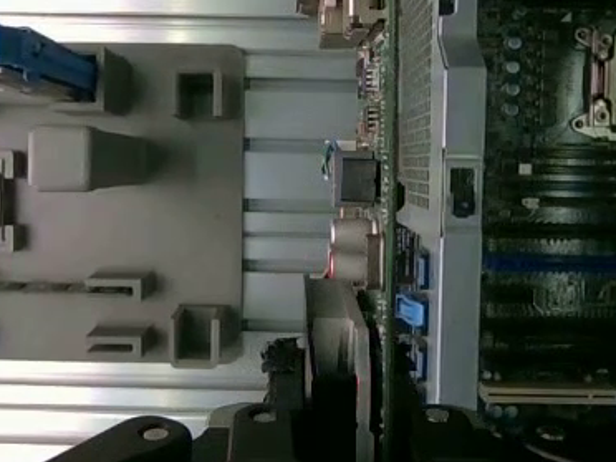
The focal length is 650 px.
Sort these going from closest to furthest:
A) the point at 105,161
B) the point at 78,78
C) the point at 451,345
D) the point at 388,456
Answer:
the point at 388,456 → the point at 451,345 → the point at 105,161 → the point at 78,78

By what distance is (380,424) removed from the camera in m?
0.123

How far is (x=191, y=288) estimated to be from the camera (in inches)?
16.92

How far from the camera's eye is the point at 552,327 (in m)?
0.419

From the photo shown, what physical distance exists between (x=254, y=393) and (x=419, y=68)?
0.245 meters

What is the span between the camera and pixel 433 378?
0.912 ft

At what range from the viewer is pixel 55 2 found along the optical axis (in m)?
0.415

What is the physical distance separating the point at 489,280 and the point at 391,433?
0.314 meters

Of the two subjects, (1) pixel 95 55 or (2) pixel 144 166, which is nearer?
(1) pixel 95 55

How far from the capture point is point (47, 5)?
0.415m

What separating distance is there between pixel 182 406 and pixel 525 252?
0.805 ft

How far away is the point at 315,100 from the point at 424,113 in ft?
0.455

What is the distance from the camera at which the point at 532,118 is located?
405 millimetres

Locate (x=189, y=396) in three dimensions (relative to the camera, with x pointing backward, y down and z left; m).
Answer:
(-0.443, 0.110, 0.079)

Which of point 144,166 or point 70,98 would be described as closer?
point 70,98

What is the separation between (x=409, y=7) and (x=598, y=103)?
0.147 meters

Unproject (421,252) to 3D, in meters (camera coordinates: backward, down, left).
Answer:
(-0.302, 0.010, -0.052)

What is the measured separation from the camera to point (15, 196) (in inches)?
16.57

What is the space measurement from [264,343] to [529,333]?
0.558 feet

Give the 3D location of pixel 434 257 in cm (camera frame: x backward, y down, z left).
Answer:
(-27.5, 1.1, -5.3)

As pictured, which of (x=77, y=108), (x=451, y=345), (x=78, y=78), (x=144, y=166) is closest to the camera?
(x=451, y=345)

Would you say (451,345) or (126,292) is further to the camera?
(126,292)

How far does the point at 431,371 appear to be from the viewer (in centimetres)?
28.1
